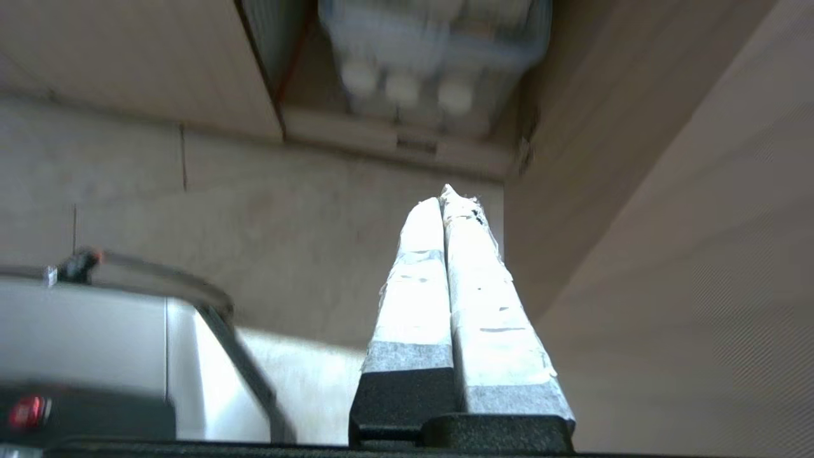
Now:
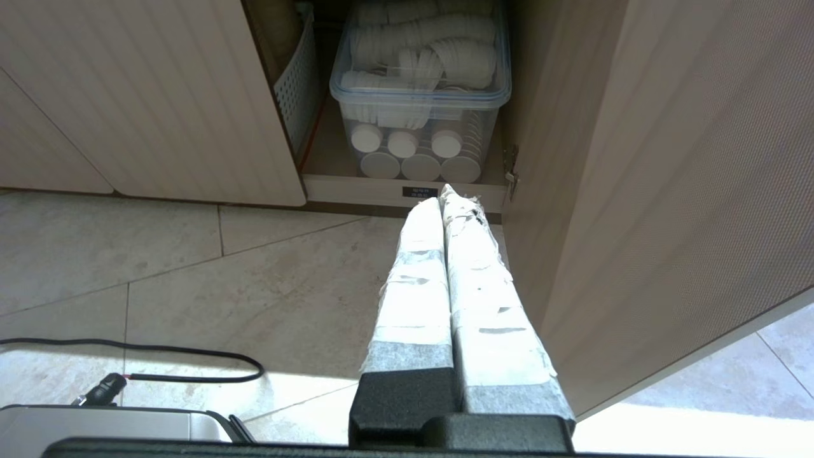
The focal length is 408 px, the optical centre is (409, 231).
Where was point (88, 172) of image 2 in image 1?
[11, 68]
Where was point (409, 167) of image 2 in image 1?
[407, 114]
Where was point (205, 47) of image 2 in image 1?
out of view
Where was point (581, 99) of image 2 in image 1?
[645, 111]
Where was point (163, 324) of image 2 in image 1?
[117, 262]
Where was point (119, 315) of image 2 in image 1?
[67, 247]
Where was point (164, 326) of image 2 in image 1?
[118, 264]
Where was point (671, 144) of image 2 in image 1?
[775, 268]
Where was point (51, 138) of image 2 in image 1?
out of view
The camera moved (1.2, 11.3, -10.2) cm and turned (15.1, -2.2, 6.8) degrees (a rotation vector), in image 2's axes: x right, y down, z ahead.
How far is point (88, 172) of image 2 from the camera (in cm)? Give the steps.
Same point in image 1: (11, 68)
Lens distortion: too large to triangulate
Depth ≈ 83.0 cm
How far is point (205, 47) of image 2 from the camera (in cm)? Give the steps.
Same point in image 1: out of view, so can't triangulate
Depth ≈ 56.4 cm
